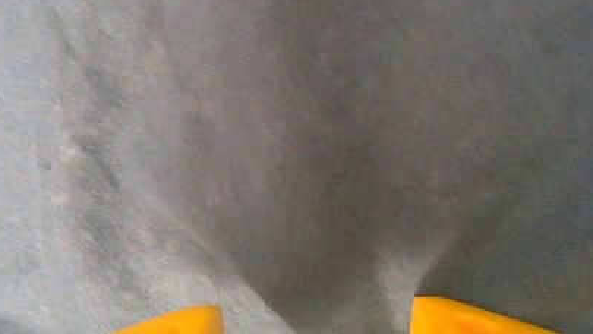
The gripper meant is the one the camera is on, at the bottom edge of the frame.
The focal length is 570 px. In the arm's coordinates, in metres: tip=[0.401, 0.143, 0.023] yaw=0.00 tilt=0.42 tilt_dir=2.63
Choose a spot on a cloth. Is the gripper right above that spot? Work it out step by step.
Cloth: at (309, 24)
Spot straight below the gripper: (330, 308)
Offset right in the picture ≈ -0.002 m
Offset up in the picture ≈ 0.049 m
Picture right, in the arm's axes = (cos(yaw), sin(yaw)) = (cos(0.00), sin(0.00)) = (1.000, 0.000)
Picture up, in the arm's axes = (-sin(yaw), cos(yaw)) = (0.000, 1.000)
Move = offset right × picture right + offset up × picture up = -0.002 × (1.000, 0.000) + 0.049 × (0.000, 1.000) = (-0.002, 0.049) m
Goal = tip + move = (0.401, 0.143) + (-0.002, 0.049) = (0.399, 0.192) m
Distance to move = √((-0.002)² + 0.049²) = 0.049 m
Lined up (within 0.02 m)? 0.049 ≥ 0.02, so no
